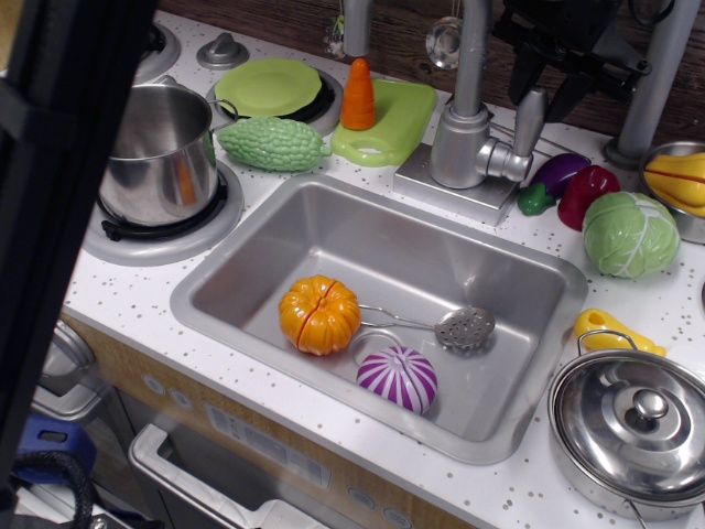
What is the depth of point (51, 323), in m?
0.18
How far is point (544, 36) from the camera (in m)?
0.44
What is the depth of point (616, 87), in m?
0.43
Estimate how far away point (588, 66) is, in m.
0.43
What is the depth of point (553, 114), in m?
0.46
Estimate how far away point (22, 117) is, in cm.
15.2
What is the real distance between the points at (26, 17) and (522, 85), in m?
0.37
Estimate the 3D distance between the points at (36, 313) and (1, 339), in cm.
1.0
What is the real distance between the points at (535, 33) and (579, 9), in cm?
3.8
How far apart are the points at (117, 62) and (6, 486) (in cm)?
12.7
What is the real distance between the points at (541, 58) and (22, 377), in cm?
37.6
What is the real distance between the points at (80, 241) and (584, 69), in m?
0.36
